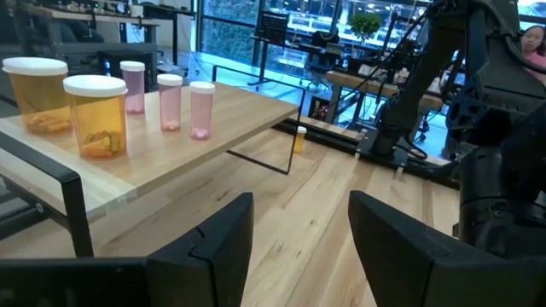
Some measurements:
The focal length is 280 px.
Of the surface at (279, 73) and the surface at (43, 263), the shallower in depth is the surface at (43, 263).
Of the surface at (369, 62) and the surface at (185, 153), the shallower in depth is the surface at (185, 153).
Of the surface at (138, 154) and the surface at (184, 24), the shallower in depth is the surface at (138, 154).
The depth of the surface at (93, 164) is 23.7cm.
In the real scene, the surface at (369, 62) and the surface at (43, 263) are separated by 223.0cm, point to point.
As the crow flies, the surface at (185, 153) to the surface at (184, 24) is 477.6cm.
